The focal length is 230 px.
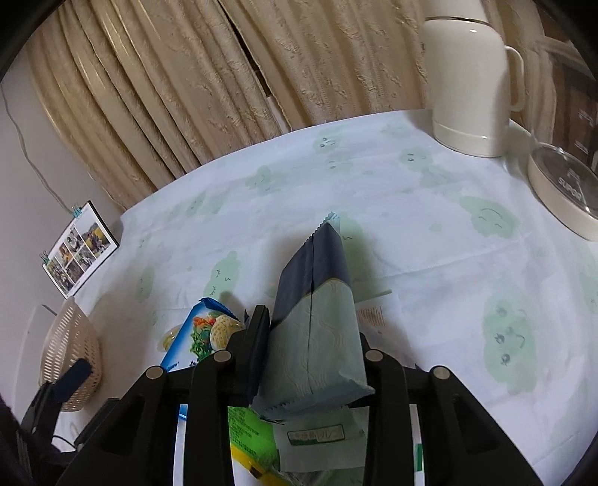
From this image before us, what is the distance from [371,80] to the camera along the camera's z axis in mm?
553

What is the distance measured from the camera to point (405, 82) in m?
0.57

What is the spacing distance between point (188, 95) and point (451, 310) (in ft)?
3.15

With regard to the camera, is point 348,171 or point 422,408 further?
point 348,171

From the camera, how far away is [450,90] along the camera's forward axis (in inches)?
6.87

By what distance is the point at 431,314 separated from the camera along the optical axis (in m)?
0.13

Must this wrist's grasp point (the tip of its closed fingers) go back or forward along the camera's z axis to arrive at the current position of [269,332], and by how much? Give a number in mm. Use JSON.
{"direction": "back", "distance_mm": 25}

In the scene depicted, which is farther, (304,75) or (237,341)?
(304,75)

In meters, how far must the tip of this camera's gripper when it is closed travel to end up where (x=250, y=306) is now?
0.08

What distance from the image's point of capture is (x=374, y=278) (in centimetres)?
16.7

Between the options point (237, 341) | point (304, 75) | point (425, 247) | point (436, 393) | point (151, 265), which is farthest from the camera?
point (304, 75)

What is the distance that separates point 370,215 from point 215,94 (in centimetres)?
80.9

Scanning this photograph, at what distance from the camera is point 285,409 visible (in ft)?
0.24

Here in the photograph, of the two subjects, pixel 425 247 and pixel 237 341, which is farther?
pixel 425 247

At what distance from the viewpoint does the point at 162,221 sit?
0.39m

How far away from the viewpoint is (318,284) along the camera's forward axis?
102 millimetres

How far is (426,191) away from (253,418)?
0.25 metres

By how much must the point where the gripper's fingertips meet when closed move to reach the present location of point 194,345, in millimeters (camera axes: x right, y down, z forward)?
(-71, 25, 6)

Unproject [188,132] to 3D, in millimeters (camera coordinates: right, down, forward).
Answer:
(-405, -448, 692)

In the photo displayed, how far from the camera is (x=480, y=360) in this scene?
0.10 meters

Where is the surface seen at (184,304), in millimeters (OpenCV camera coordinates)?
(-122, 54, 222)

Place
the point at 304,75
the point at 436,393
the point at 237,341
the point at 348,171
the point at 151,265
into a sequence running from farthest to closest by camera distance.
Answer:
the point at 304,75
the point at 151,265
the point at 348,171
the point at 237,341
the point at 436,393

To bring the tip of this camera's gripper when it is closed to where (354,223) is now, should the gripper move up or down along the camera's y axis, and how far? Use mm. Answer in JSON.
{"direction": "up", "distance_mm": 65}

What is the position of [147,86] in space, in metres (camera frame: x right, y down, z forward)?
(-0.540, -0.600, 0.519)

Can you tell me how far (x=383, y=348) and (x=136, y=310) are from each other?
0.976 feet

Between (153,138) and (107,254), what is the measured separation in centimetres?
56.7

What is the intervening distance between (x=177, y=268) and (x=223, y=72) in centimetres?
68.6
